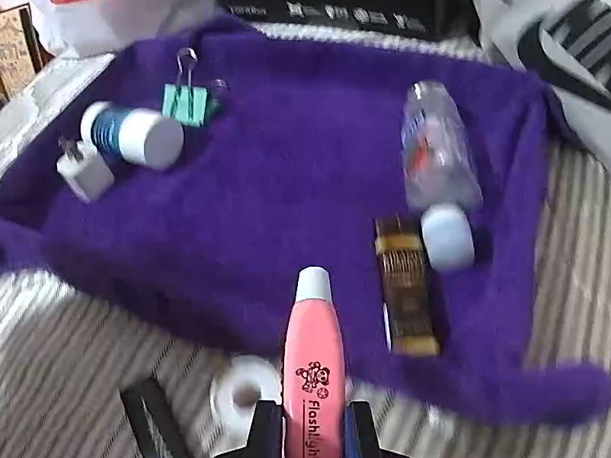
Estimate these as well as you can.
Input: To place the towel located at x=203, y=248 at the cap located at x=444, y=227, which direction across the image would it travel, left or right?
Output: right
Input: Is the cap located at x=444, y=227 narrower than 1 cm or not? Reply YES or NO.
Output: NO
